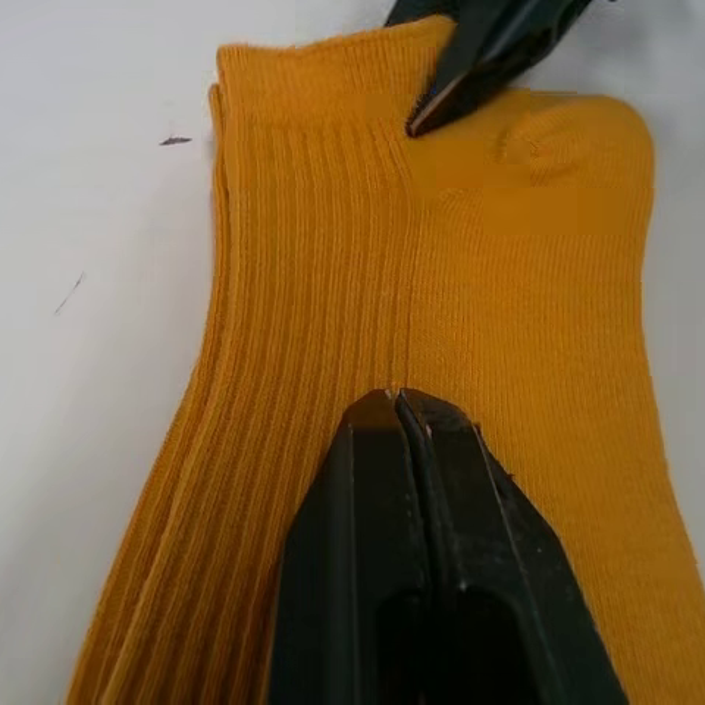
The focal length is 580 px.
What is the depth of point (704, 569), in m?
0.084
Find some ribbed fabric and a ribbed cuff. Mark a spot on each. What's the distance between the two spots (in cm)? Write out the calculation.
Ribbed fabric: at (461, 263), depth ≈ 11.8 cm
Ribbed cuff: at (369, 74), depth ≈ 13.3 cm
Gap in the image plane ≈ 5.0 cm
Depth gap = 13.3 - 11.8 = 1.5 cm
Straight-line distance = √(gap in the image plane² + depth gap²) = √(5.0² + 1.5²) = 5.2 cm
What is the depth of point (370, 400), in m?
0.093
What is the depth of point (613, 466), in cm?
9.5
